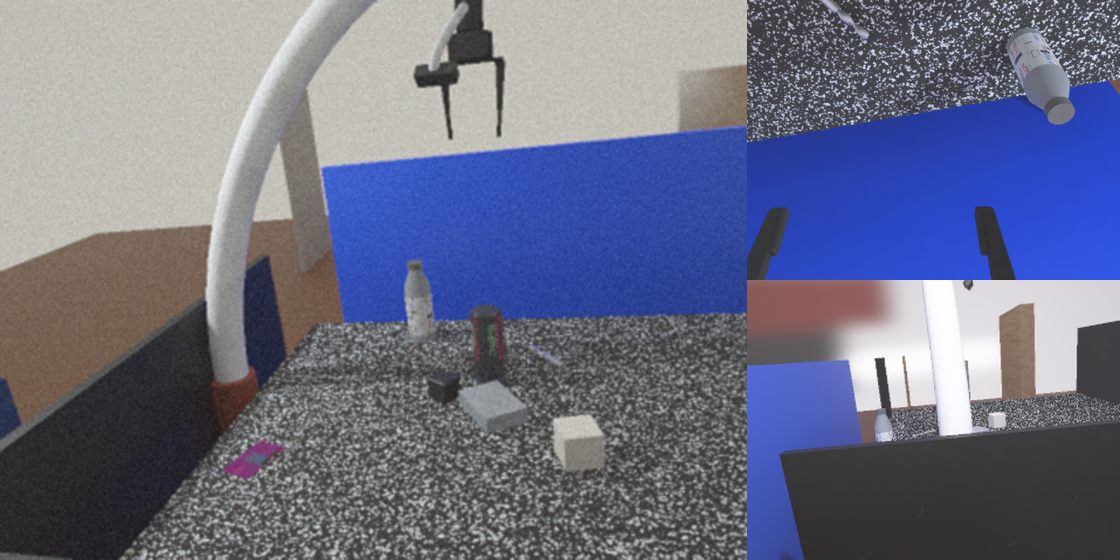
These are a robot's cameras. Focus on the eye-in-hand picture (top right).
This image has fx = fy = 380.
> Which one is less deep in the scene, point column 1009, row 160 or the bottle seen at column 1040, row 74?
The nearer one is the bottle seen at column 1040, row 74.
> Which one is less deep in the scene, point column 1015, row 1 or point column 926, row 114?
The nearer one is point column 1015, row 1.
> Which one is less deep in the scene, point column 1007, row 129 or point column 765, row 74?
The nearer one is point column 765, row 74.
> Guess how far point column 1060, row 59 is from the lens. Round it.
Roughly 58 centimeters.
> Find the distance between point column 1105, row 258 and the camera. Round it.
Roughly 65 centimeters.
> Please give distance of the bottle seen at column 1040, row 74 from point column 1007, row 129. Round it.
Around 46 centimeters, point to point.
